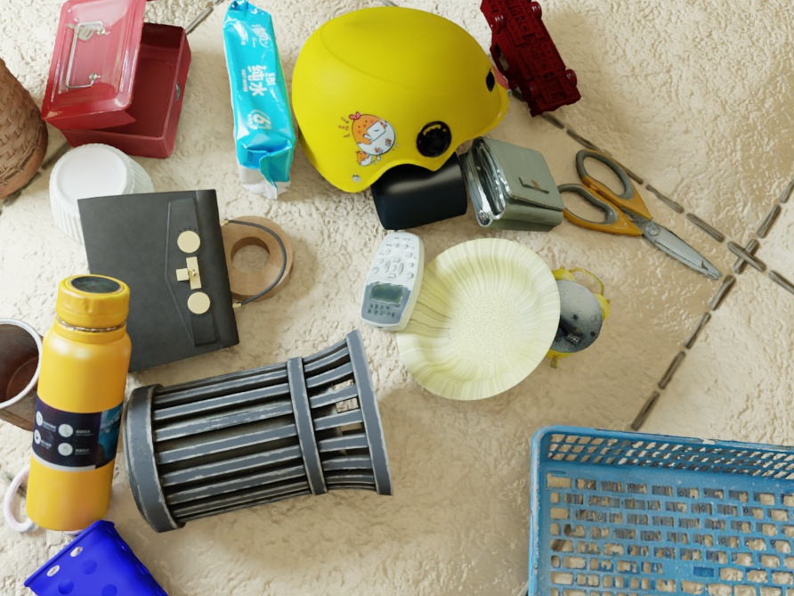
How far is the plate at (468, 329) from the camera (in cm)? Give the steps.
Edges: (397, 332), (556, 332)
Physical size across the line of sight ≈ 17.1 cm
Size in the image = 556 - 397 = 159 px
Focal length ≈ 820 px
Distance = focal length · physical size / size in the image = 820 · 17.1 / 159 = 88.2 cm
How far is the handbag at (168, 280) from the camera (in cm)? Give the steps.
Edges: (142, 194), (178, 361)
Physical size across the line of sight ≈ 17.8 cm
Size in the image = √((178 - 142)² + (361 - 194)²) = 171 px
Distance = focal length · physical size / size in the image = 820 · 17.8 / 171 = 85.4 cm
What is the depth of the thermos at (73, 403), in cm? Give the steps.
Edges: (97, 274), (60, 530)
Physical size across the line of sight ≈ 24.0 cm
Size in the image = √((97 - 60)² + (530 - 274)²) = 259 px
Distance = focal length · physical size / size in the image = 820 · 24.0 / 259 = 76.0 cm
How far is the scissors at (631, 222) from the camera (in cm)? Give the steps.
Edges: (561, 191), (719, 271)
Physical size across the line of sight ≈ 21.1 cm
Size in the image = √((719 - 561)² + (271 - 191)²) = 177 px
Distance = focal length · physical size / size in the image = 820 · 21.1 / 177 = 97.8 cm
